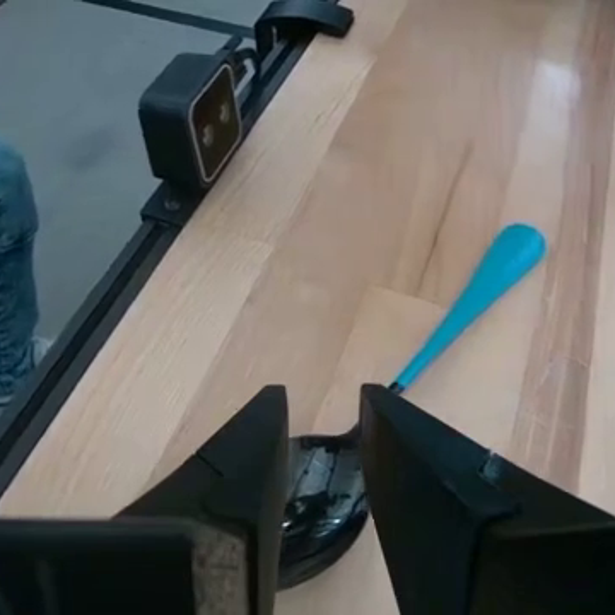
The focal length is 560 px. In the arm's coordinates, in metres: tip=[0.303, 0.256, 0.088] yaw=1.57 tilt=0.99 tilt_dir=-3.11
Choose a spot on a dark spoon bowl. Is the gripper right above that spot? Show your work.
Dark spoon bowl: pixel (315, 496)
Where the gripper would land: (317, 509)
Gap right in the image ≈ 0.000 m
Gap up in the image ≈ 0.005 m
Image right, in the arm's axes = (cos(yaw), sin(yaw)) = (cos(1.57), sin(1.57)) = (0.001, 1.000)
Image up, in the arm's axes = (-sin(yaw), cos(yaw)) = (-1.000, 0.001)
Move = gap right * image right + gap up * image up = 0.000 * (0.001, 1.000) + 0.005 * (-1.000, 0.001) = (-0.005, 0.000) m
Target = tip + move = (0.303, 0.256) + (-0.005, 0.000) = (0.298, 0.256) m
Length of the move = sqrt((-0.005)^2 + 0.000^2) = 0.005 m
Lined up (within 0.02 m)? 0.005 < 0.02, so yes
